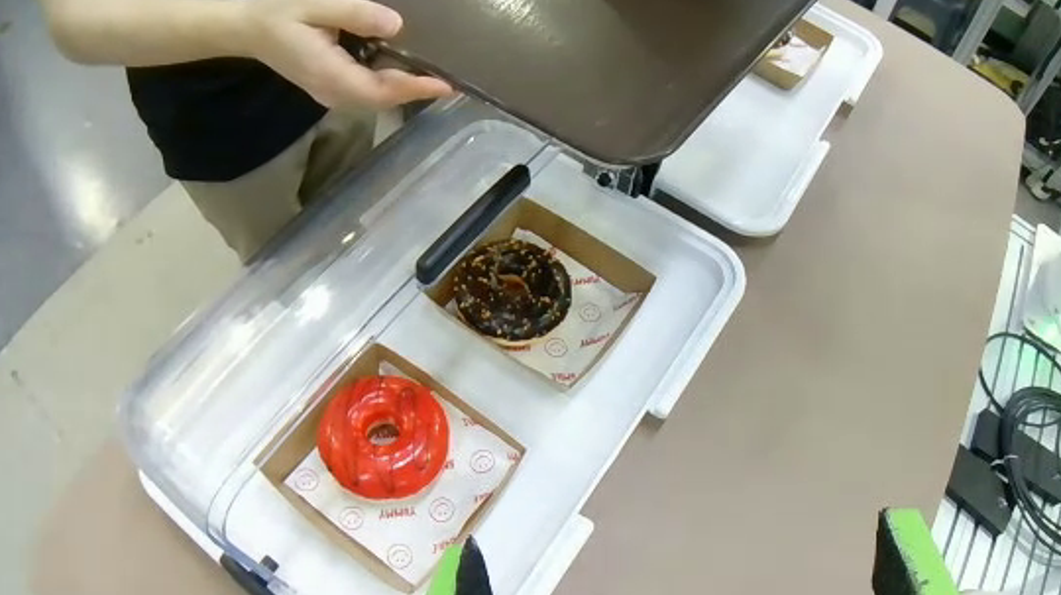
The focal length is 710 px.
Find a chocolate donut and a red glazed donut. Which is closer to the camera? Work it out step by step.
Chocolate donut: at (511, 289), depth: about 55.2 cm
Red glazed donut: at (393, 411), depth: about 47.7 cm
Compare the depths: 47.7 < 55.2
Closer to the camera: red glazed donut
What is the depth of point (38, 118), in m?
1.647
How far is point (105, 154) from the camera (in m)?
1.626
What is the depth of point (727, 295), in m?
0.595
